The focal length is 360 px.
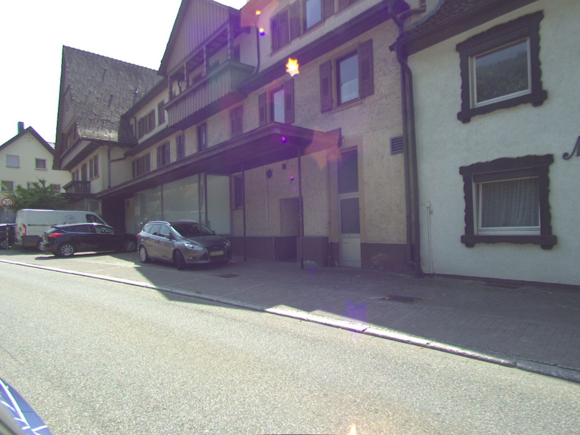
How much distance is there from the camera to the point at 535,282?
6.76 metres

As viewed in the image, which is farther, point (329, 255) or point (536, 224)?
point (329, 255)

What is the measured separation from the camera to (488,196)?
7805 mm

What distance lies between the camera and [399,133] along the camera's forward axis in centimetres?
900

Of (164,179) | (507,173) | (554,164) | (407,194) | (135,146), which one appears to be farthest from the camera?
(135,146)

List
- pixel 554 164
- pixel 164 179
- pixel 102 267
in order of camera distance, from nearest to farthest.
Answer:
pixel 554 164, pixel 102 267, pixel 164 179

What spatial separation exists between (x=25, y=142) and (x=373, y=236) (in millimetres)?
45932

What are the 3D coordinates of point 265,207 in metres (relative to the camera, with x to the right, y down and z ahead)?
(-0.90, -0.35, 13.35)

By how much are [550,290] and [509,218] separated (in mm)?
1693

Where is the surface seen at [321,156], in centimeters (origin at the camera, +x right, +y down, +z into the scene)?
(96, -181, 1112)

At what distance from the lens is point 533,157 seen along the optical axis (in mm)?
6724

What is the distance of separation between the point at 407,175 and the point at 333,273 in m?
3.04

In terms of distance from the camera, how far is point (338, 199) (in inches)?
428

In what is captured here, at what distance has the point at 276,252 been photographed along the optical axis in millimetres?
12560

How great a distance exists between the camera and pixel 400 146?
9.11m

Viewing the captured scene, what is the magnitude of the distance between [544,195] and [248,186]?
9.89 meters

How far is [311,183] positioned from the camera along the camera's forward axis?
1145 centimetres

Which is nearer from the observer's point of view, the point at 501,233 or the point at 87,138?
the point at 501,233

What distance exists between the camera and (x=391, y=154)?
9.16 metres

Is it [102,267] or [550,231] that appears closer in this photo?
[550,231]

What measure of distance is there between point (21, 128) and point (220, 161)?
41.0 m

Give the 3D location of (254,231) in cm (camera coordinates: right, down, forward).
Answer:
(-138, 53, 1401)

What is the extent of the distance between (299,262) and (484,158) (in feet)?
19.7
